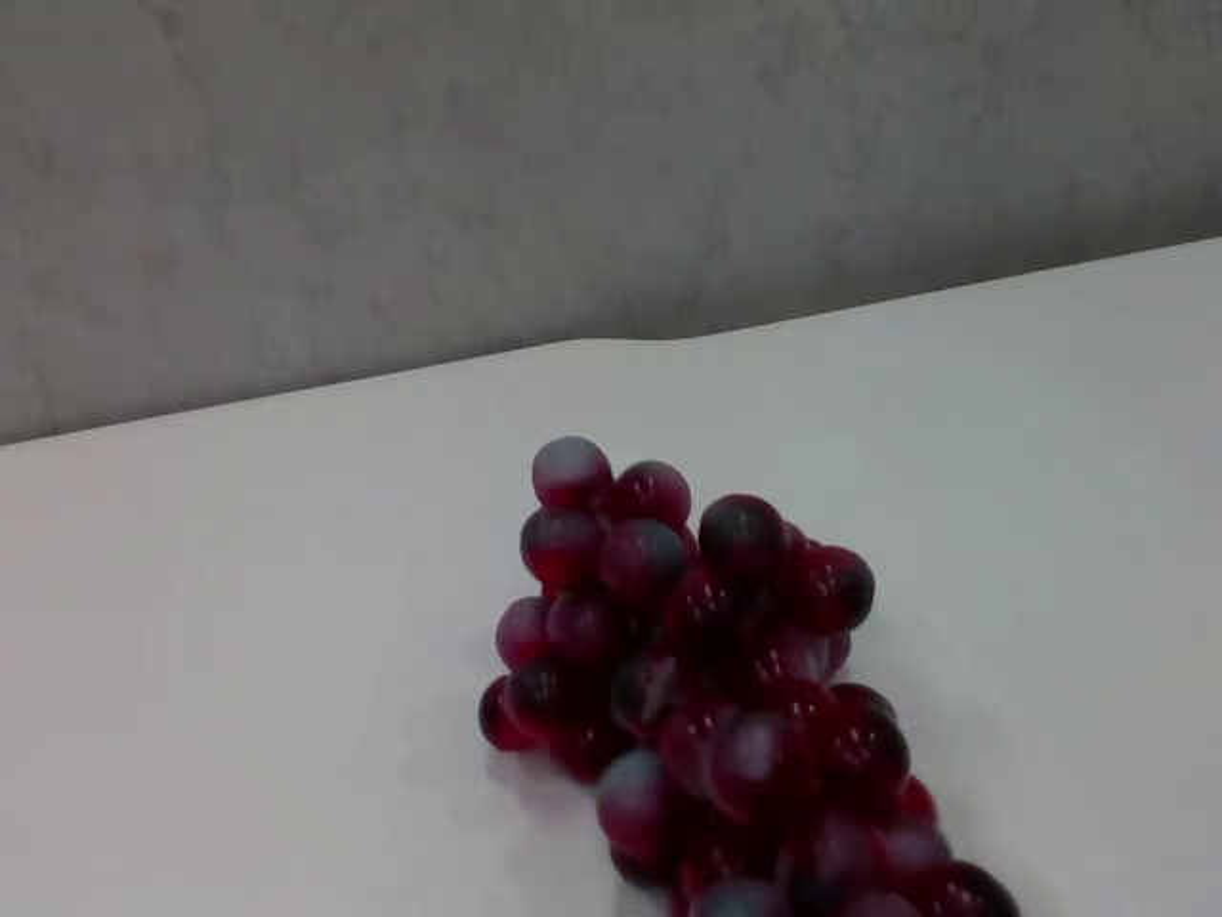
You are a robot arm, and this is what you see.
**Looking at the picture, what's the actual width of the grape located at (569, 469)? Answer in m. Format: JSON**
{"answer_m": 0.017}

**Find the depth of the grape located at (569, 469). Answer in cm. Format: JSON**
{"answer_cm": 24.2}

